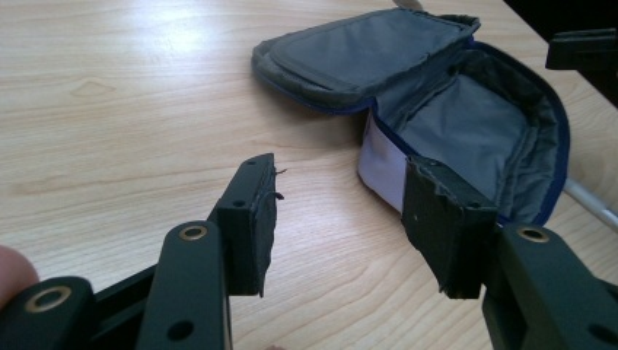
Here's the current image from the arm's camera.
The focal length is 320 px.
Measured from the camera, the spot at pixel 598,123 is 0.388 m away.
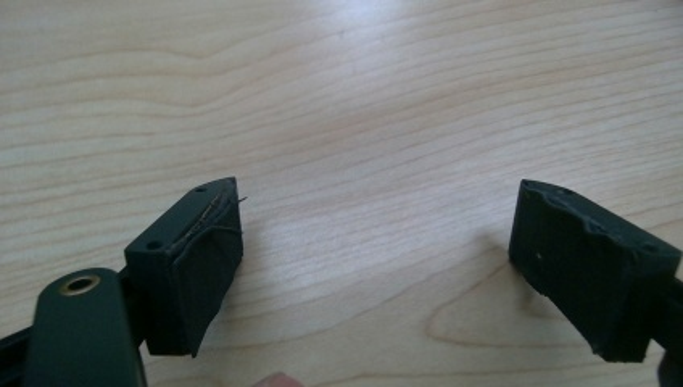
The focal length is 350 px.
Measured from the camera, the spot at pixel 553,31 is 0.144 m away.
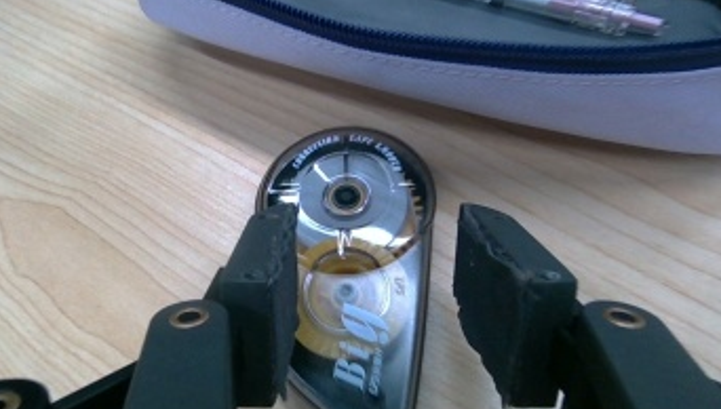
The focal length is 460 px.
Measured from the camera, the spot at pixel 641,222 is 0.132 m away.
